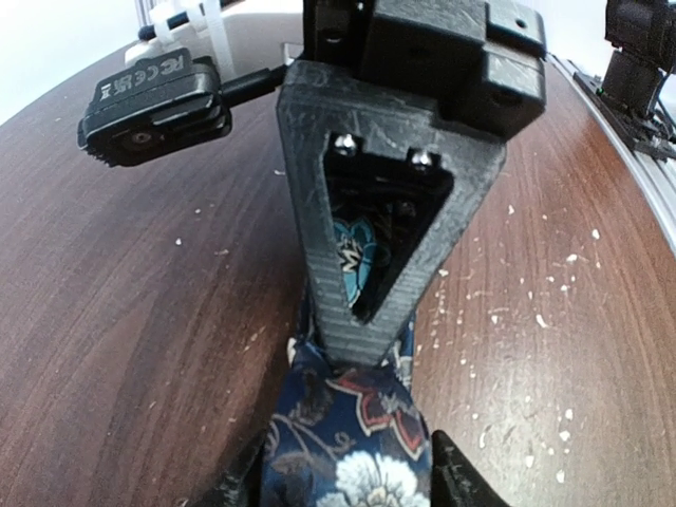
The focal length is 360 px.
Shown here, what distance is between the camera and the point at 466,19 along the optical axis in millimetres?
65

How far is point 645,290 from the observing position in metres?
0.139

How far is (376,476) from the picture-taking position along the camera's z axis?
0.061 m

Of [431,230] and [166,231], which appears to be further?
[166,231]

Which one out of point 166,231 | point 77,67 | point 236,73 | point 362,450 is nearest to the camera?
point 362,450

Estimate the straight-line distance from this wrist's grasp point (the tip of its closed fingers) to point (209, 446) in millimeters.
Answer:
45

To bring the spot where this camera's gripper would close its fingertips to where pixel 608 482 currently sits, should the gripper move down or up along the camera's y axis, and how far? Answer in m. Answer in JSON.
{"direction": "down", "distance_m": 0.023}

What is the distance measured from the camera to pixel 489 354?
0.120 m

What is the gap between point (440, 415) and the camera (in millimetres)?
105

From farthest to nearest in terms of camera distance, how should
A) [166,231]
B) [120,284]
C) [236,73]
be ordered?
[166,231]
[120,284]
[236,73]

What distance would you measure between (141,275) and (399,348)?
0.376 feet

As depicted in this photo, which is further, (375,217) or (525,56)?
(375,217)

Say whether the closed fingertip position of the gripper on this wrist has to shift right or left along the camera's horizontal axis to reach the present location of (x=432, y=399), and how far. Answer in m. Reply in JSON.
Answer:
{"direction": "right", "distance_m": 0.027}

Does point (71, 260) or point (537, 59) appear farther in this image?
point (71, 260)

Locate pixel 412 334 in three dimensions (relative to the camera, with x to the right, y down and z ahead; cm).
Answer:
(2.2, 2.3, 11.6)

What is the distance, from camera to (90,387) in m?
0.105

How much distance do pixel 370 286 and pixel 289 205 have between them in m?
0.070

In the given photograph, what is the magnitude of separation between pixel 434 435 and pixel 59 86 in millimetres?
622

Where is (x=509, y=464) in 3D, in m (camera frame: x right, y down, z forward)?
(0.052, 0.064, 0.093)

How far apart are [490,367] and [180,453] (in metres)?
0.109

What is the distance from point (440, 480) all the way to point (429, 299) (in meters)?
0.078

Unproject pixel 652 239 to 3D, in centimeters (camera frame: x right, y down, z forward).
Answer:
(19.0, -1.6, 16.5)

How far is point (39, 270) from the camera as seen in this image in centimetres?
14.0

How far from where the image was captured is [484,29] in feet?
0.216

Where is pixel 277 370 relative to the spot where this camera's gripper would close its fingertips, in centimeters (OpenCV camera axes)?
(-2.5, -1.7, 2.2)

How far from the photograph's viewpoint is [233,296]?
0.135m

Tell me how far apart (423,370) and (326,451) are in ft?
0.198
